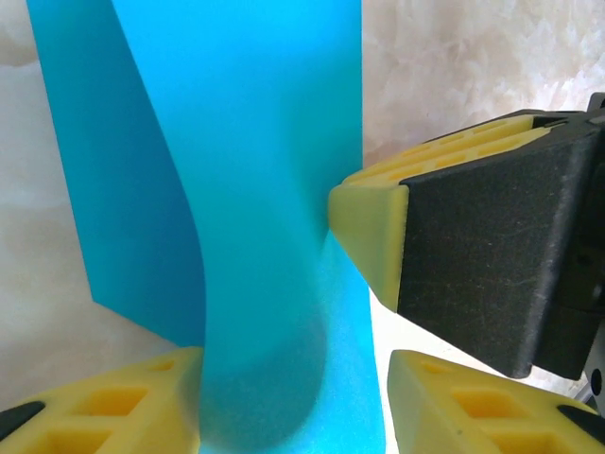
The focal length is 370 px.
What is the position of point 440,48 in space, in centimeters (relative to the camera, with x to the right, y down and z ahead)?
(6.1, -7.7, 15.6)

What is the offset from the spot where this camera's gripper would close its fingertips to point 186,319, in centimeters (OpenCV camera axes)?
(-3.2, -0.9, 1.1)

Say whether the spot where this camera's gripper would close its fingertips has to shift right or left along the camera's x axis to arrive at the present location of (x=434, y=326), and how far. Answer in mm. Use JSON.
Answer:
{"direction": "right", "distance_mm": 32}

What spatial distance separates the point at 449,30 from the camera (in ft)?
0.519

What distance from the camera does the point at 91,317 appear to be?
0.091 meters

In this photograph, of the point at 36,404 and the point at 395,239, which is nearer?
the point at 36,404

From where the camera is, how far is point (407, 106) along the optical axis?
0.149 m

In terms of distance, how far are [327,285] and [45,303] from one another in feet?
0.280

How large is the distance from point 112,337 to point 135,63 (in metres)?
0.068

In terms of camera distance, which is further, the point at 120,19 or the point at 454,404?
the point at 120,19

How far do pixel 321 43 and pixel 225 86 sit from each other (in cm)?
3.8

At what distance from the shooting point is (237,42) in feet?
0.336

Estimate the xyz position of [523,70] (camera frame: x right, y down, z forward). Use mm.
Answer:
(124, -88, 202)

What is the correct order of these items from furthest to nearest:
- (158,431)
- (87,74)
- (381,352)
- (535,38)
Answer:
1. (535,38)
2. (381,352)
3. (87,74)
4. (158,431)

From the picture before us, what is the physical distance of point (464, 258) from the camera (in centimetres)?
7.8

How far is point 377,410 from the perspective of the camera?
6.43 inches

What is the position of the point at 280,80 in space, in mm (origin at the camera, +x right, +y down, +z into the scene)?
(-5, -45, 112)

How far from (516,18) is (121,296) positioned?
0.224 metres

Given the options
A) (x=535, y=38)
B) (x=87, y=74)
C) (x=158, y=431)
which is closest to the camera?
(x=158, y=431)

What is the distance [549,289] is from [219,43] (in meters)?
0.099

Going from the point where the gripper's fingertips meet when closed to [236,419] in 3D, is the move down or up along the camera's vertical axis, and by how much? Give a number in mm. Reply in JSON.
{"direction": "down", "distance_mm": 27}

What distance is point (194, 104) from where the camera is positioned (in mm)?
98

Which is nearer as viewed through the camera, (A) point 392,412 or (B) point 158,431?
(B) point 158,431

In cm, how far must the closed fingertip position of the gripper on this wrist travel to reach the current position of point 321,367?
4.9

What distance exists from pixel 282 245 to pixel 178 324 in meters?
0.040

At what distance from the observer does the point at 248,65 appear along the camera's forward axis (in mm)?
105

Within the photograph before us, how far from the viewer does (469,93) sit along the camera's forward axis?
0.571 ft
